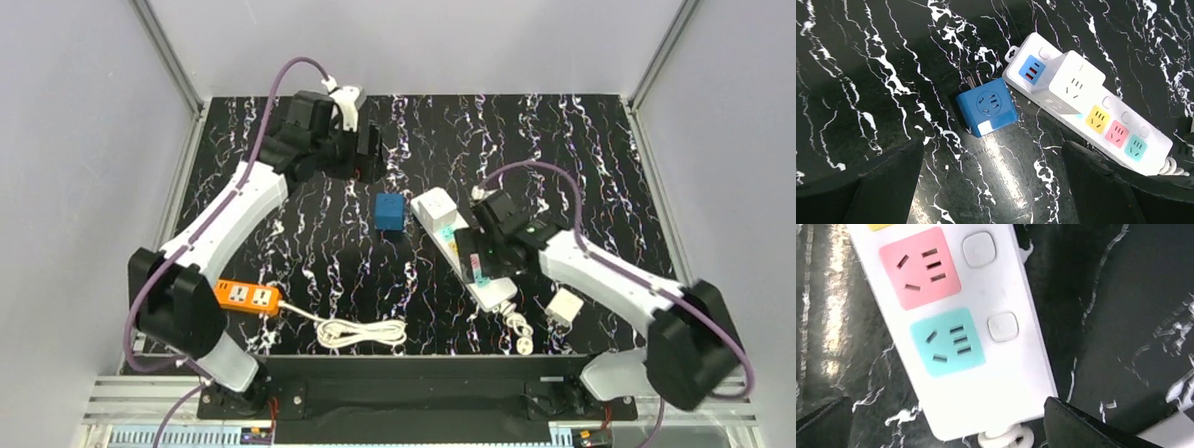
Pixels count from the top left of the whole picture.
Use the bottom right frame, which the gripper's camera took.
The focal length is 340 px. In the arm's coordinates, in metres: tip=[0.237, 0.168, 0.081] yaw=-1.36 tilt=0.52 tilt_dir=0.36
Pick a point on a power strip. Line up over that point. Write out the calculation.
Power strip: at (939, 280)
Where the gripper would land: (954, 368)
Gap right in the picture ≈ -0.007 m
Gap up in the picture ≈ 0.049 m
Picture right, in the arm's axes = (cos(yaw), sin(yaw)) = (cos(-1.36), sin(-1.36)) = (0.209, -0.978)
Picture up, in the arm's axes = (-sin(yaw), cos(yaw)) = (0.978, 0.209)
Move = gap right × picture right + gap up × picture up = -0.007 × (0.209, -0.978) + 0.049 × (0.978, 0.209) = (0.046, 0.017) m
Target = tip + move = (0.237, 0.168) + (0.046, 0.017) = (0.283, 0.185) m
Distance to move = √(0.046² + 0.017²) = 0.049 m
Lined up before moving (within 0.02 m)? 0.049 ≥ 0.02, so no
